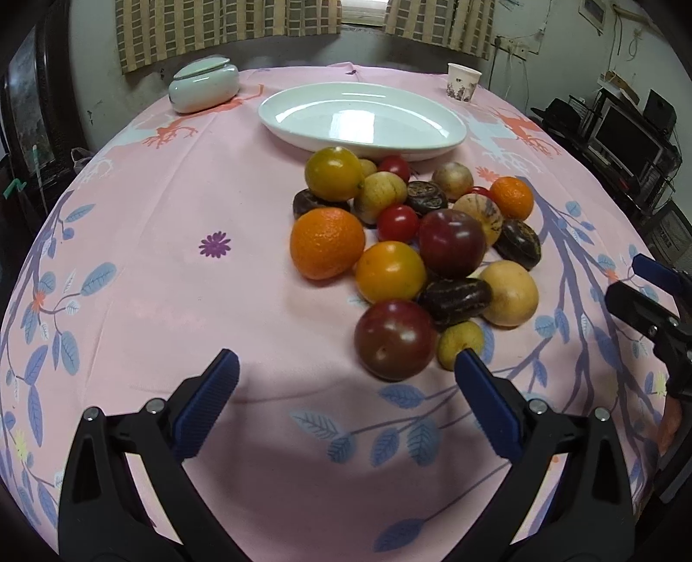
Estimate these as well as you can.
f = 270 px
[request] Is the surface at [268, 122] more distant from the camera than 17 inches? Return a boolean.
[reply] False
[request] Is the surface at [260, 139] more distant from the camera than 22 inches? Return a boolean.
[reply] False
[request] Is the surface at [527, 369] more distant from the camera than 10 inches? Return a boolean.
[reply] False
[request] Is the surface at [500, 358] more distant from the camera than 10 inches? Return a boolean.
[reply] False
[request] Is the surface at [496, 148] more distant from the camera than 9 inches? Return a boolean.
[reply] True
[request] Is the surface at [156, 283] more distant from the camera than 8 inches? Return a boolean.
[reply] False
